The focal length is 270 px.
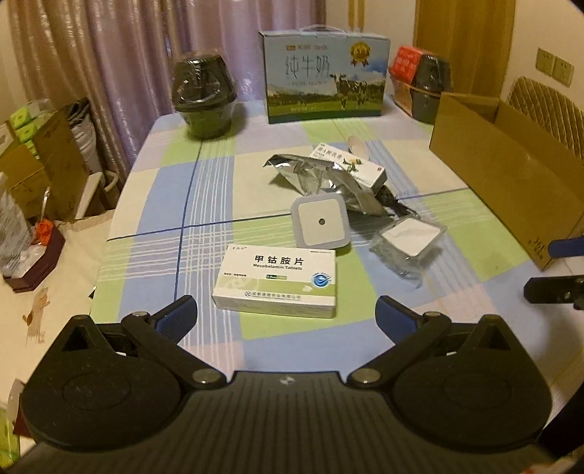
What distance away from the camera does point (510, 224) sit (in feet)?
1.045

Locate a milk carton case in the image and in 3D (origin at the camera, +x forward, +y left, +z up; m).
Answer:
(323, 77), at (0.489, -0.074, 0.316)

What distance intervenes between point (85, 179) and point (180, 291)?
45.62 inches

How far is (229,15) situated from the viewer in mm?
1004

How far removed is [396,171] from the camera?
42.8 centimetres

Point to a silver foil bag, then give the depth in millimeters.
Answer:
(321,179), 341 millimeters

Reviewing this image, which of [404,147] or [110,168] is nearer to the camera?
[404,147]

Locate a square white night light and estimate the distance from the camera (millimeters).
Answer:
(321,223), 303 millimeters

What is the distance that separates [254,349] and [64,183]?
3.507 feet

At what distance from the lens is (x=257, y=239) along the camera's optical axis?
33.4 cm

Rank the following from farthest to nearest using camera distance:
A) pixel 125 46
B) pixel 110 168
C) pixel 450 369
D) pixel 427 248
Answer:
pixel 110 168
pixel 125 46
pixel 427 248
pixel 450 369

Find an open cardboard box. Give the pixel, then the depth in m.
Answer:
(511, 175), 0.294 m

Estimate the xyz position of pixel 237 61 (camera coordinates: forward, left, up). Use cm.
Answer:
(118.5, 25.3, 87.8)

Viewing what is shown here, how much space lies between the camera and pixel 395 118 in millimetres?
575

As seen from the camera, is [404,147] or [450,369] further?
[404,147]

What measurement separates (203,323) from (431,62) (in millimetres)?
656

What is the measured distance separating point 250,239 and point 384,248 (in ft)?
0.522

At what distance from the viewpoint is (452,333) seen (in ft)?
0.254

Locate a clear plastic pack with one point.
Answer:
(409,243)

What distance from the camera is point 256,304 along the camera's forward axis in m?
0.254

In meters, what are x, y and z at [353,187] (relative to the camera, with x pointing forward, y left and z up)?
(0.315, -0.079, 0.053)

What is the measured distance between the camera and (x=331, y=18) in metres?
1.007
